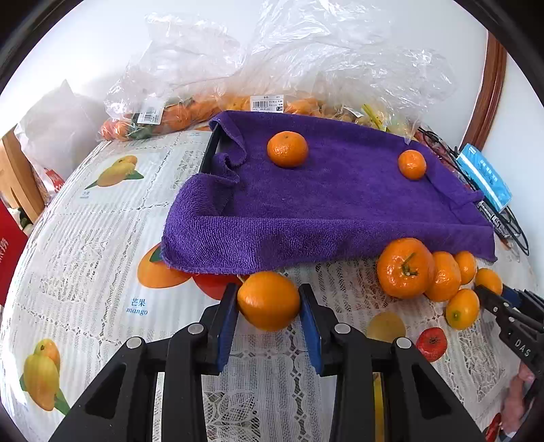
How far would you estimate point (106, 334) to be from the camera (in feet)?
0.308

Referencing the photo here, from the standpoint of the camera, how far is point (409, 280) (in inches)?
4.20

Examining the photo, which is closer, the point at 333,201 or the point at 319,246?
the point at 319,246

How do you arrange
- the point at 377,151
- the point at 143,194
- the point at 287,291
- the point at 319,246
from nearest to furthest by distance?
the point at 287,291, the point at 319,246, the point at 143,194, the point at 377,151

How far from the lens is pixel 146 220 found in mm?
158

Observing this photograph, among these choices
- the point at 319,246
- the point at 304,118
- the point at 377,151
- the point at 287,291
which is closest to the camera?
the point at 287,291

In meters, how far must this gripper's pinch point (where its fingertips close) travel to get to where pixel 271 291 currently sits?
0.033

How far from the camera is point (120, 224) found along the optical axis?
0.499ft

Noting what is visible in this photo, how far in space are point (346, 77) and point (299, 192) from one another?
0.763 ft

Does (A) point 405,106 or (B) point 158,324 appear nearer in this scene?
(B) point 158,324

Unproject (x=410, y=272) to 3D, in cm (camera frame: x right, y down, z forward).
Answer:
(8.7, 2.3, 10.7)

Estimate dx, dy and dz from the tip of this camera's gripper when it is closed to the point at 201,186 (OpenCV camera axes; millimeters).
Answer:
(-45, -68, 1)

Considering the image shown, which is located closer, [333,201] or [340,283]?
[340,283]

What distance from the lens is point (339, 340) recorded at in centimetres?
6.8

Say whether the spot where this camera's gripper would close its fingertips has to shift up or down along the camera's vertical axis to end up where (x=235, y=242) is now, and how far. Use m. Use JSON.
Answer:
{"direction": "up", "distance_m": 0.031}

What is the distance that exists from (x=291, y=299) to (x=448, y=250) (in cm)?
16.9

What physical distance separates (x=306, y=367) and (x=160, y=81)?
334 millimetres

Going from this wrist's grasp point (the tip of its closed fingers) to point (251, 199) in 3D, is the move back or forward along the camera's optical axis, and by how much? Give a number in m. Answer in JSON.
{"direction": "forward", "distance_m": 0.045}

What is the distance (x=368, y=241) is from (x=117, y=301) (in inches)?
6.88

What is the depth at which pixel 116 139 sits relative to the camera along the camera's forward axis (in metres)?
0.261

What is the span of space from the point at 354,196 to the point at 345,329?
15.5 centimetres

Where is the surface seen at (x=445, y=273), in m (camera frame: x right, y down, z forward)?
(0.130, 0.028, 0.112)

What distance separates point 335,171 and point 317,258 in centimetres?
13.1

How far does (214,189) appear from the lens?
148mm

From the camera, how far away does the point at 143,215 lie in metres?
0.161

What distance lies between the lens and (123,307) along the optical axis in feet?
0.356

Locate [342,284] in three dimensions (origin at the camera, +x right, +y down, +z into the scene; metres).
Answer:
(0.052, 0.034, 0.137)
